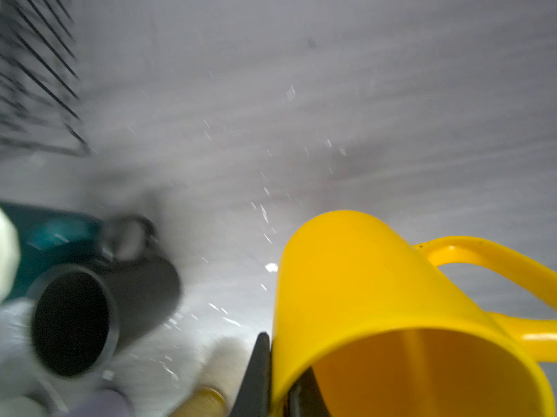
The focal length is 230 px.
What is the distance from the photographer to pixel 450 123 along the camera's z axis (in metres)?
0.24

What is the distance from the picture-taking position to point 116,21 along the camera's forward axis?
1.008ft

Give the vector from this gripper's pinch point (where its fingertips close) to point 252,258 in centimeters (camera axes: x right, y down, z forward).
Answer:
(-3.1, 0.1, 16.8)

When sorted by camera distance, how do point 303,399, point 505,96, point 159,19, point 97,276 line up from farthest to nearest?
point 159,19
point 505,96
point 97,276
point 303,399

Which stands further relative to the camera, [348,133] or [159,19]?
[159,19]

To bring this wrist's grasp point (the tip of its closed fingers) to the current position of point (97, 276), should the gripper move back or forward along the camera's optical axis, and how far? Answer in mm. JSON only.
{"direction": "forward", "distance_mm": 89}

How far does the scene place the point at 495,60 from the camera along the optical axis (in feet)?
0.79

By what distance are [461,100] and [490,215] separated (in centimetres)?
11.5

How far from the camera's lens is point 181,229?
0.905 ft

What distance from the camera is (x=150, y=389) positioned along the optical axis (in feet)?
0.87

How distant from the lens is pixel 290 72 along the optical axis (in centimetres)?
27.2

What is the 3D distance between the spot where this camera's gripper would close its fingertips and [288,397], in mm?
32

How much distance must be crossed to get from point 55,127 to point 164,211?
181 millimetres

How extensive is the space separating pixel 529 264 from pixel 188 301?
280 millimetres

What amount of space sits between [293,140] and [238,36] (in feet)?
0.46

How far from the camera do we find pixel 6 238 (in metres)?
0.17

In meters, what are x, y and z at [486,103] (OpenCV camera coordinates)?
(0.215, -0.101, 0.240)

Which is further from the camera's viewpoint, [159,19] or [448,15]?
[159,19]

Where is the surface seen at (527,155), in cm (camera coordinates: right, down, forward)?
(24.9, -4.9, 23.1)

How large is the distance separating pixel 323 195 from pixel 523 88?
225 mm

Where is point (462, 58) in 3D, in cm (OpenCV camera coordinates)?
(19.5, -14.9, 24.6)

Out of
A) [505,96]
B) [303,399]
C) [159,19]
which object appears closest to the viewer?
[303,399]

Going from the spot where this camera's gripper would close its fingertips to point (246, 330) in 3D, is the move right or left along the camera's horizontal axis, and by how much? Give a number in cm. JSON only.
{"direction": "left", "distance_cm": 3.6}

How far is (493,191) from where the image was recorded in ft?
0.76

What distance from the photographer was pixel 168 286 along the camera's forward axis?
0.811 feet

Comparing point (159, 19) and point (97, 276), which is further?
point (159, 19)

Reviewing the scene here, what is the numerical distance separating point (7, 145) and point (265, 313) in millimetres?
386
